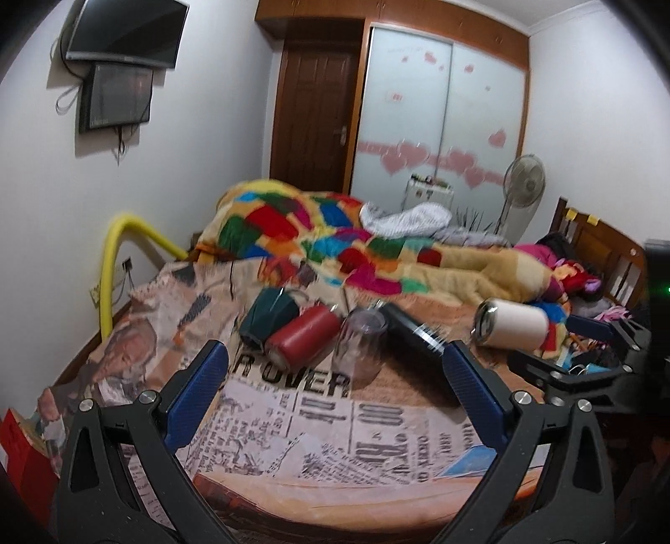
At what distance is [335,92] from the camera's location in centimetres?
228.8

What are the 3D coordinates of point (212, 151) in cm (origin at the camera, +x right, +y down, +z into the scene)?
(-94.5, -91.0, 167.4)

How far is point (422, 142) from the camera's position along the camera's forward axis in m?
1.921

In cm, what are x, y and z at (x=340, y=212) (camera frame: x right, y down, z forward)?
(2.2, -24.6, 109.5)

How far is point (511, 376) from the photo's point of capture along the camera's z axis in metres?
0.338

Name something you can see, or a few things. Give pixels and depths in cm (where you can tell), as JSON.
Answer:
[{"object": "red cup", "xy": [304, 340], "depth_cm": 33.6}, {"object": "clear glass", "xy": [359, 347]}, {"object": "dark green cup", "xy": [268, 315], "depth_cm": 35.6}, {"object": "yellow tube", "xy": [113, 260]}, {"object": "colourful quilt", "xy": [335, 247], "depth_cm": 88.2}]

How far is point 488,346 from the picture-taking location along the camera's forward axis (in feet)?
1.262

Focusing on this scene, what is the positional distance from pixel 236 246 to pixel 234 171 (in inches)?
67.89

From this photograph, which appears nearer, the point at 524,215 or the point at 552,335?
the point at 552,335

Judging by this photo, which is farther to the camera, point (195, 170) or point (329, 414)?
point (195, 170)

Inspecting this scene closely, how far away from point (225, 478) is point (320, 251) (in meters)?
0.743

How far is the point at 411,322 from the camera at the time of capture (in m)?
0.356

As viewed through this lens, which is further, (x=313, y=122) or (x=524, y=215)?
(x=313, y=122)

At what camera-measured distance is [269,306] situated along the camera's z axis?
0.365 meters

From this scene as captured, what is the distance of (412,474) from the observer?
21.7cm

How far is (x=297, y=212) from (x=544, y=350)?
944 millimetres

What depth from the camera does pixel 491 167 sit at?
188.7 centimetres

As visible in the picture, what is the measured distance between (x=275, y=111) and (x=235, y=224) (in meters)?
2.354
